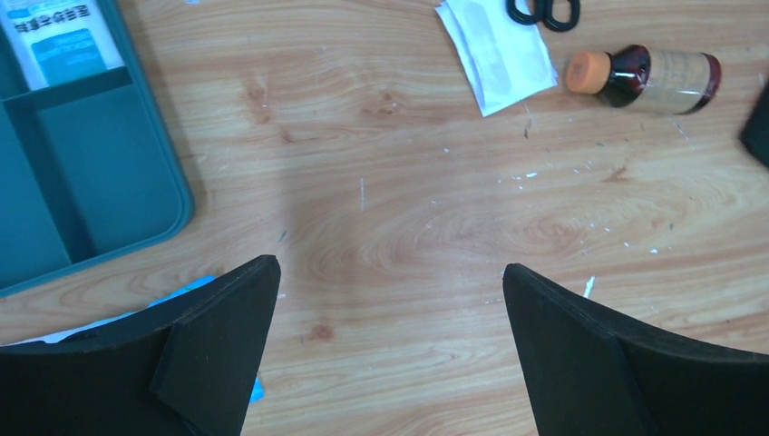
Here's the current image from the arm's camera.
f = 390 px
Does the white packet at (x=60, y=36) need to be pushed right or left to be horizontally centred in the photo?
right
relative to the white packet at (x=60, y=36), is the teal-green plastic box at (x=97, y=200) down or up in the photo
down
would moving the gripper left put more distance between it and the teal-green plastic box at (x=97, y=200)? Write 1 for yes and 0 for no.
0
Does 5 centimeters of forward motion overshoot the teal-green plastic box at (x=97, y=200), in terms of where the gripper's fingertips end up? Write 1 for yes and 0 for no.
0
